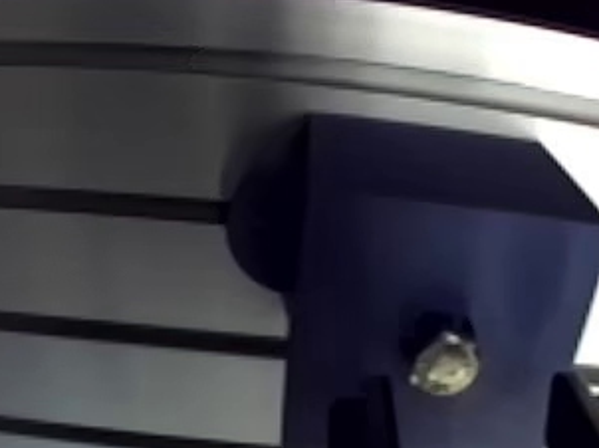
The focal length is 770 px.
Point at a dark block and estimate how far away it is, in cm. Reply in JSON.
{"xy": [457, 230], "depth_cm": 17.4}
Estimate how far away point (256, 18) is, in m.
0.212
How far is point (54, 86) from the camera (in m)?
0.220
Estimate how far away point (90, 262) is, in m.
0.252
